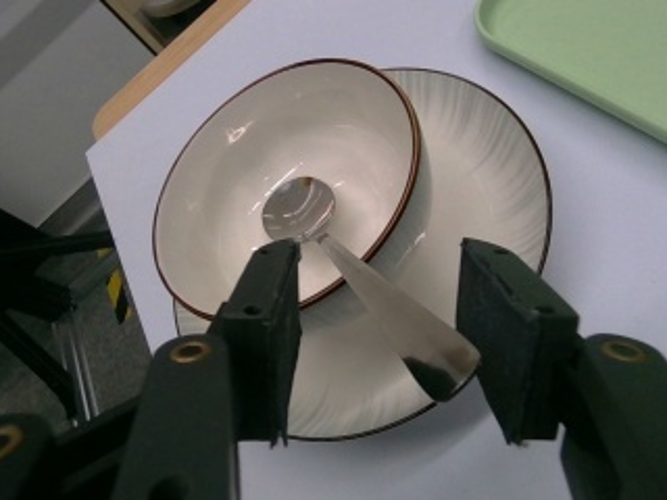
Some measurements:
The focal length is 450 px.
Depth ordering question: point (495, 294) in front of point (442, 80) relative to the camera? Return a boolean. True
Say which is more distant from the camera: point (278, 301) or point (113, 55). Point (113, 55).
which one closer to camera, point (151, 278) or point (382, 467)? Point (382, 467).
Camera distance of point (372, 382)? 18.0 centimeters.
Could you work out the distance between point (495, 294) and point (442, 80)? 15.4 centimeters.
